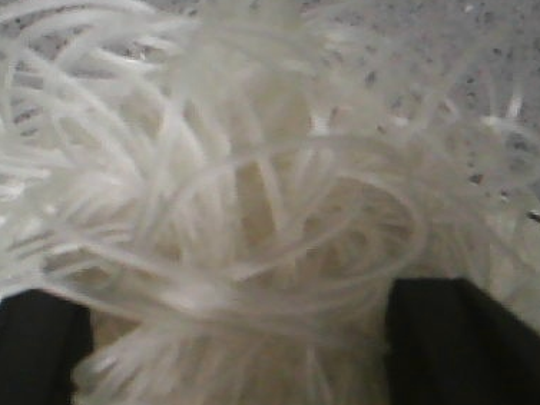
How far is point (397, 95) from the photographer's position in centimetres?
14.7

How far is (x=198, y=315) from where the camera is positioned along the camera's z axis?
3.85 inches

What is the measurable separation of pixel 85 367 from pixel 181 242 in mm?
22

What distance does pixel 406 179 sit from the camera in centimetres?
11.3

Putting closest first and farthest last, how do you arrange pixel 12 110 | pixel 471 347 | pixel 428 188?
pixel 471 347 < pixel 428 188 < pixel 12 110

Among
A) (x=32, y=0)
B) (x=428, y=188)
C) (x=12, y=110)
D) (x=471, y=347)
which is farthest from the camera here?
(x=32, y=0)

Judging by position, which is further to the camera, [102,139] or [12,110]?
[12,110]

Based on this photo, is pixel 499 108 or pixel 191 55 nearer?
pixel 191 55

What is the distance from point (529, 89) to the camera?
0.242m

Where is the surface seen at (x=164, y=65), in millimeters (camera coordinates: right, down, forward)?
(-18, -23, 117)

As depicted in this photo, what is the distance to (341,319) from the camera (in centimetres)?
10.4

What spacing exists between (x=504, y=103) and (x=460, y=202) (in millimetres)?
130

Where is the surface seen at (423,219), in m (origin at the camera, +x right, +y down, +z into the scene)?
(0.023, 0.003, 0.111)

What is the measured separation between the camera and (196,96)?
10.6cm

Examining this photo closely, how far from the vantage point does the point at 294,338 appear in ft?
0.327

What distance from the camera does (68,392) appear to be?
9.3cm

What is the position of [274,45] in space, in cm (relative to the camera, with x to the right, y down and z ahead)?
(0.1, -2.5, 11.1)

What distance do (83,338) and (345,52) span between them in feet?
0.234

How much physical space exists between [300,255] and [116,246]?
0.088ft

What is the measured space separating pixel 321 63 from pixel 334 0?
5.65 inches

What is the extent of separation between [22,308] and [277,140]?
0.142 ft

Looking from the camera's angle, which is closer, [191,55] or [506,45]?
[191,55]

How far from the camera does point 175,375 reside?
0.315 ft
